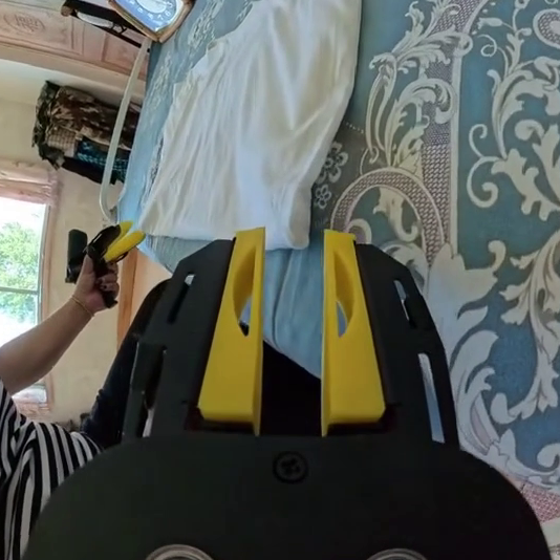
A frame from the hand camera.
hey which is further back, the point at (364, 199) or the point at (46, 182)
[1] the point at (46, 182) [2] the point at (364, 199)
1
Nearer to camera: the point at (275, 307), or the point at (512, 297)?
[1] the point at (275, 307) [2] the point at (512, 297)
2
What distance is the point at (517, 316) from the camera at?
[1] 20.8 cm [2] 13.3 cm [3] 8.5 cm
2
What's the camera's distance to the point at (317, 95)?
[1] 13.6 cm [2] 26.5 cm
2
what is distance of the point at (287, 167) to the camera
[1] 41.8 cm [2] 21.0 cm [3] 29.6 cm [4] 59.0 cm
3
